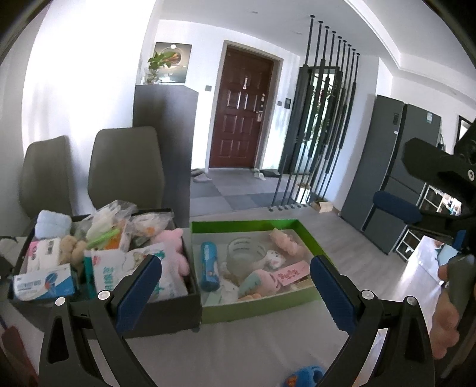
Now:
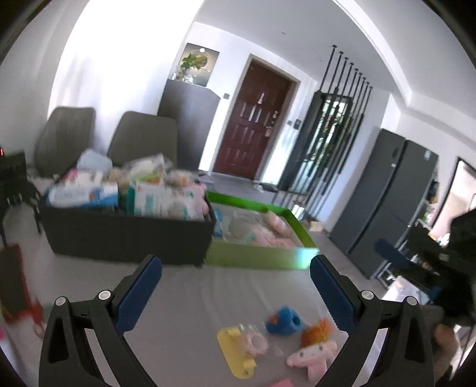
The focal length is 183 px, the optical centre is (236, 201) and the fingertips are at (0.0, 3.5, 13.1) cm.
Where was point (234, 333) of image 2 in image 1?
out of view
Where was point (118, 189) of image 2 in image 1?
[72, 269]
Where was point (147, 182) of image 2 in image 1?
[105, 246]
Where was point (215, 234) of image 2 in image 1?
[209, 285]
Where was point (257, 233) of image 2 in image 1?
[261, 275]
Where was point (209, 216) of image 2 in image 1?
[191, 278]
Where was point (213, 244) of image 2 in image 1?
[206, 310]
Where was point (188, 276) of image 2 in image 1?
[185, 345]
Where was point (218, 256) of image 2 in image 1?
[217, 316]
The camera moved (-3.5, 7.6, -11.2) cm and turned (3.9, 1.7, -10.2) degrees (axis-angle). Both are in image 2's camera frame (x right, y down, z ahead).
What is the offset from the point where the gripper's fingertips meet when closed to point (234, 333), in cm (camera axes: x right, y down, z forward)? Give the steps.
Match in image 1: out of view, so can't triangulate
Estimated depth: about 22.5 cm
Right of the camera: about -0.4 cm
Down from the camera: about 19.9 cm
From the fingertips = (right, down, depth) - fingertips = (-0.4, 19.9, 22.5) - (0.0, 3.5, 13.1) = (-0.4, 16.4, 9.4) cm
Is that point where the fingertips would close? no
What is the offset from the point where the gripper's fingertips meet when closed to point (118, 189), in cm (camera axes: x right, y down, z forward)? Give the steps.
Match in image 1: (72, 269)
Lens distortion: too large to triangulate
Estimated depth: about 25.7 cm
Right of the camera: about -19.6 cm
Down from the camera: about -2.1 cm
From the fingertips = (right, down, depth) - fingertips = (-19.6, -2.1, 25.7) - (0.0, 3.5, 13.1) = (-19.6, -5.6, 12.6) cm
Is that point where the fingertips would close? no
